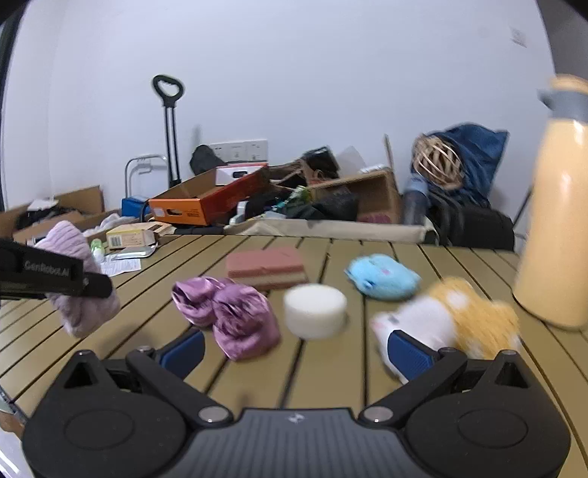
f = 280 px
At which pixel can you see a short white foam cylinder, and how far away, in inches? (316, 310), 10 in
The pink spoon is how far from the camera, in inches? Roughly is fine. I can't answer that: there isn't a pink spoon in the photo.
